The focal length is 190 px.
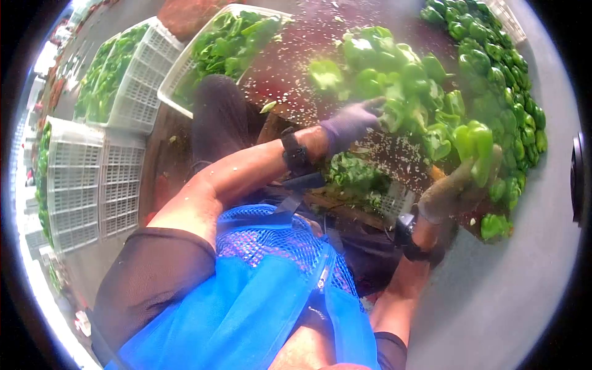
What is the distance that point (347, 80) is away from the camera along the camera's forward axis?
430 mm

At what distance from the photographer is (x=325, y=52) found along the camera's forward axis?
43.4cm

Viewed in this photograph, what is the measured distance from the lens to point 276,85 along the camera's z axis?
44.1cm

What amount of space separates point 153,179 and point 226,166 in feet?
2.30

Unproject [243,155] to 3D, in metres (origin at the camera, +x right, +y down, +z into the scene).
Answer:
(-0.083, -0.035, 0.276)

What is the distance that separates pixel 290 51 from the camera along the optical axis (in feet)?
1.43

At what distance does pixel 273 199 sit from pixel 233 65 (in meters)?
0.50

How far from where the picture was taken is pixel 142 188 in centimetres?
65.6

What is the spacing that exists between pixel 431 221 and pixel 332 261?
0.16 m

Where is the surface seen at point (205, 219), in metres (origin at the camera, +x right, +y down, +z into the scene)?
(-0.118, 0.052, 0.219)

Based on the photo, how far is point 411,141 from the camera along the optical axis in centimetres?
43.3

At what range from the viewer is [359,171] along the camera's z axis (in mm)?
738

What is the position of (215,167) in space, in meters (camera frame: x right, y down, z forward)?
(-0.126, -0.017, 0.270)

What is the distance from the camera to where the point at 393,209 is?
2.029 ft

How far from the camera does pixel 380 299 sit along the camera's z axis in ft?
1.00
